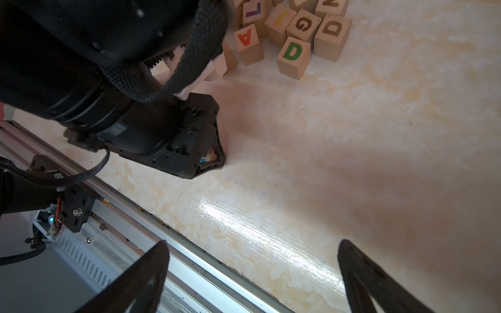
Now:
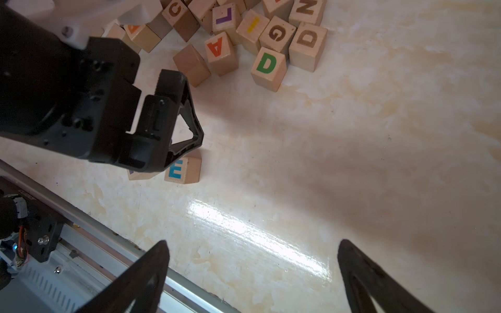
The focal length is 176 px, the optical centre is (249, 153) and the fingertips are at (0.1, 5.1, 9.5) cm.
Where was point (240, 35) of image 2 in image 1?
[269, 26]
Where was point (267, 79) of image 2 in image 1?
[293, 65]
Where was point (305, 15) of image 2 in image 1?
[331, 7]
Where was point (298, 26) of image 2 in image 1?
[324, 17]
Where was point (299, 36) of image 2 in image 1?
[324, 26]
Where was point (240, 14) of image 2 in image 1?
[268, 9]
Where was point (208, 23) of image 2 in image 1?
[238, 16]
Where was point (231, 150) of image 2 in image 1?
[254, 133]
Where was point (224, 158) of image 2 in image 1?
[247, 141]
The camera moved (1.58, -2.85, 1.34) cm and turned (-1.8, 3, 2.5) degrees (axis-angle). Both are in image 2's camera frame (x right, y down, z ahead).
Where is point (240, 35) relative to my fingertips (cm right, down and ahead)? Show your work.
Match in image 1: (269, 26)
Lens distortion: small, but non-square pixels can throw off triangulation
Depth by eye ≈ 20.1 cm
Right of the camera ≈ -1.0 cm
Down from the camera ≈ -12.6 cm
From the fingertips = (right, down, depth) - fingertips = (-1.0, -12.6, 20.1) - (0.1, 5.1, 9.5) = (-1.1, -17.7, 10.6) cm
Would the fingertips close on that exact spot? no
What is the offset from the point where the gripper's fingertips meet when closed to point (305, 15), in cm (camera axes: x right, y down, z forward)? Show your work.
Match in image 1: (331, 7)
Lens distortion: small, but non-square pixels can throw off triangulation
Depth by eye ≈ 18.3 cm
Right of the camera ≈ 5.8 cm
Down from the camera ≈ -13.4 cm
From the fingertips = (right, down, depth) - fingertips = (5.8, -13.4, 18.3) - (0.1, 5.1, 9.5) = (5.7, -18.5, 8.8) cm
Would the fingertips close on that exact spot? no
